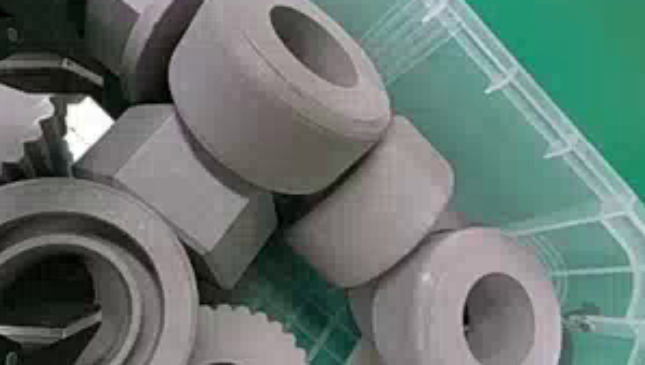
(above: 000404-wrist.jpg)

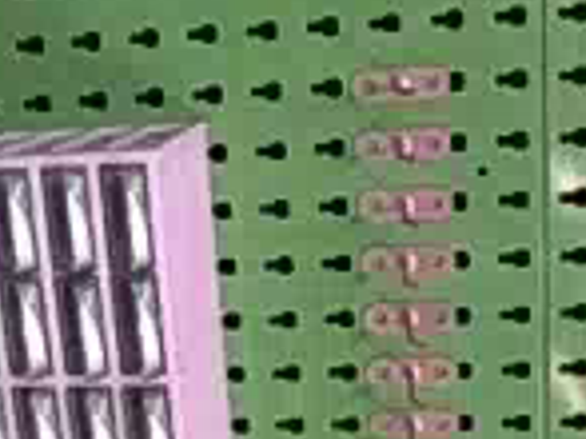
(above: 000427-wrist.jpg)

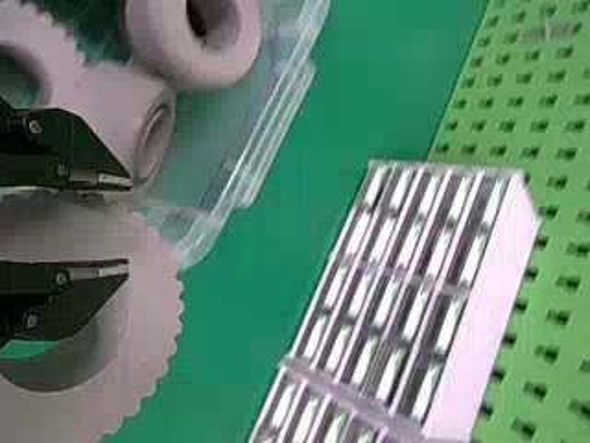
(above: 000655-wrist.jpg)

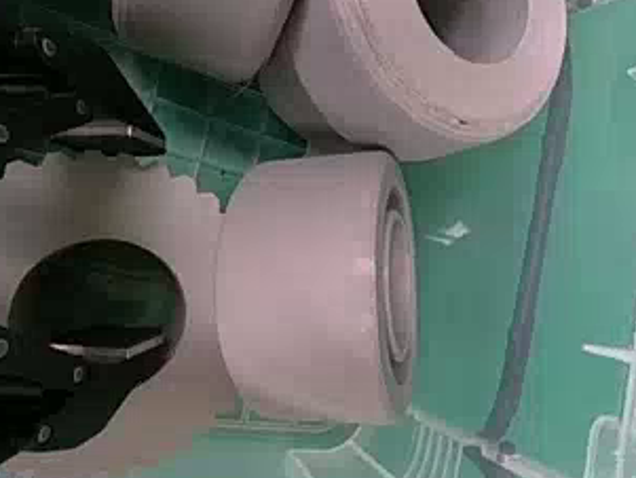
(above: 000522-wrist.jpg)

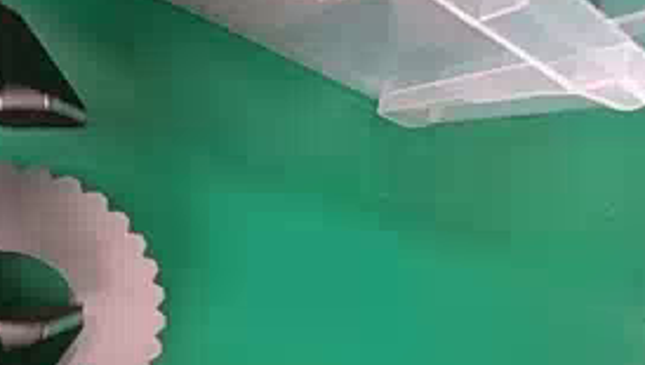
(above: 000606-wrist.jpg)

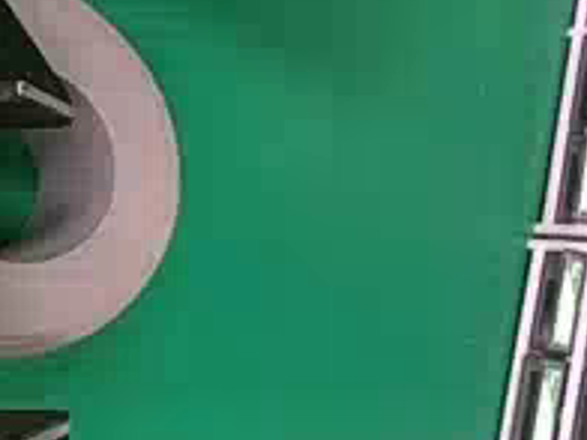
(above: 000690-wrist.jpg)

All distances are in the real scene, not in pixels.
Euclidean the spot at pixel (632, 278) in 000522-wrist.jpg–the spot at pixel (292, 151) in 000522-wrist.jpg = 157 millimeters
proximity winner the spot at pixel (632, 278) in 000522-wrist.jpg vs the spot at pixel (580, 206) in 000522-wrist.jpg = The spot at pixel (632, 278) in 000522-wrist.jpg
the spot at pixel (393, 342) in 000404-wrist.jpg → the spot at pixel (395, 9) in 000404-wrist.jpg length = 166 millimeters
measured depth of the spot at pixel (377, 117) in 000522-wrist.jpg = 152 millimeters
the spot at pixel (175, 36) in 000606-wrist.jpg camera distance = 228 millimeters
